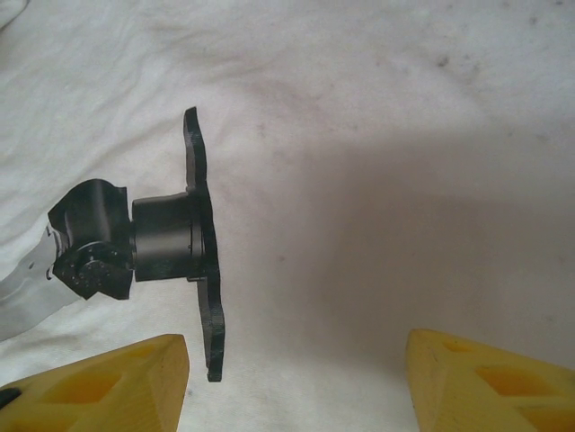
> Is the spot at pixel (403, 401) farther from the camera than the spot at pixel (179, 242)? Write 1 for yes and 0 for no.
0
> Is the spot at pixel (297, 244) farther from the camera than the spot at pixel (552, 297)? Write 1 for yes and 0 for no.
1
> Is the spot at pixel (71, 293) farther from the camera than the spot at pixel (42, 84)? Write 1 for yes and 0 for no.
0
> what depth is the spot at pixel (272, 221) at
Seen from the camera, the spot at pixel (272, 221) lies at a depth of 5.7 inches.
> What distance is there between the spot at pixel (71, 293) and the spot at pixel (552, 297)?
Between the spot at pixel (71, 293) and the spot at pixel (552, 297), the distance is 7.9 inches.
